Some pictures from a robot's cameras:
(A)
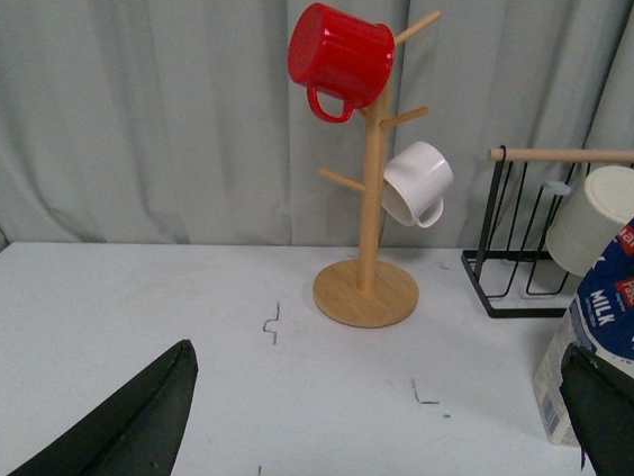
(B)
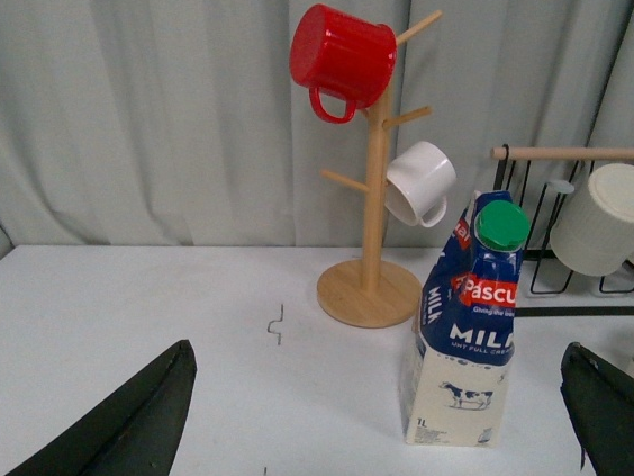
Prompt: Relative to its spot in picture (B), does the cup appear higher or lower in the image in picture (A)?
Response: Higher.

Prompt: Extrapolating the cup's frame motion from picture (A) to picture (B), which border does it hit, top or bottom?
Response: Bottom.

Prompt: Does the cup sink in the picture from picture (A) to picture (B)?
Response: Yes.

